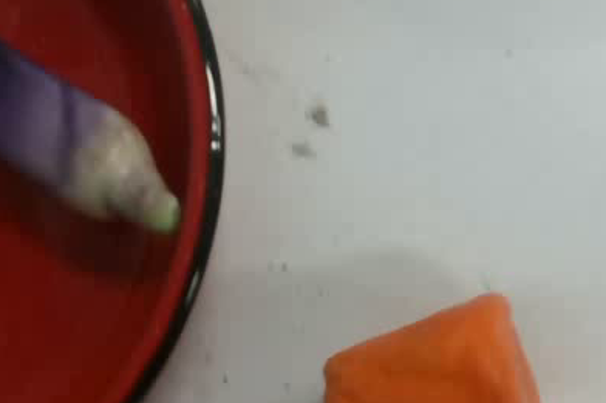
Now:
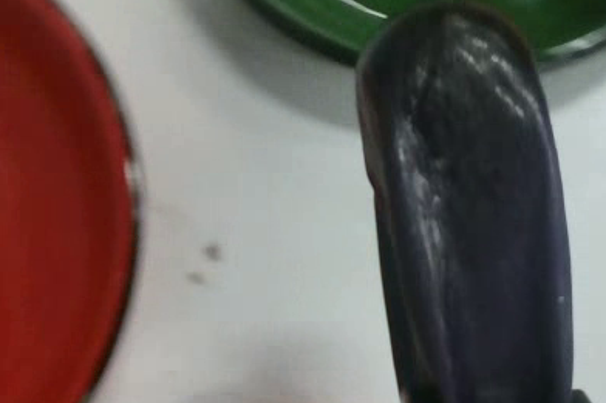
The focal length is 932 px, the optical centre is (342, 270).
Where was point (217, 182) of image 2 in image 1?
[312, 33]
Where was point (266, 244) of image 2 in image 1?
[381, 102]
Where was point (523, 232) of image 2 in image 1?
out of view
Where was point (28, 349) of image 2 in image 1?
[104, 253]
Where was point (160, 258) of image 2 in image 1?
[251, 131]
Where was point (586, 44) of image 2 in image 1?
out of view
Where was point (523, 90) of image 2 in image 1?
out of view
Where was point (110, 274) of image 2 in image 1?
[198, 140]
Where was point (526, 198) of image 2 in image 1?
out of view
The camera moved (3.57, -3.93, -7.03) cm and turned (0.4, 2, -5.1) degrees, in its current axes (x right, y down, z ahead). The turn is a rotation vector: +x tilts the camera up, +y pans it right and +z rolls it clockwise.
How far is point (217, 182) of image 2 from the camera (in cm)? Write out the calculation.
Same point in image 1: (312, 33)
Lens distortion: small
Corrected for the turn = (312, 33) rotated by (-0.4, -2, 5.1) degrees = (300, 36)
Parallax in y = 36 − 182 = -146 px
Pixels from centre = 36 − 270 = -234 px
Depth = (focal length × move down − pixels from centre × move ahead) / parallax = (932 × (-3.93) − (-234) × (-7.03)) / (-146) = (-3662.76 − 1645.02) / (-146) = -5307.78 / (-146) = 36.4 cm
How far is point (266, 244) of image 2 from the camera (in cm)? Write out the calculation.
Same point in image 1: (381, 102)
Lens distortion: small
Corrected for the turn = (381, 102) rotated by (-0.4, -2, 5.1) degrees = (363, 112)
Parallax in y = 112 − 244 = -132 px
Pixels from centre = 112 − 270 = -158 px
Depth = (focal length × move down − pixels from centre × move ahead) / parallax = (932 × (-3.93) − (-158) × (-7.03)) / (-132) = (-3662.76 − 1110.74) / (-132) = -4773.5 / (-132) = 36.2 cm
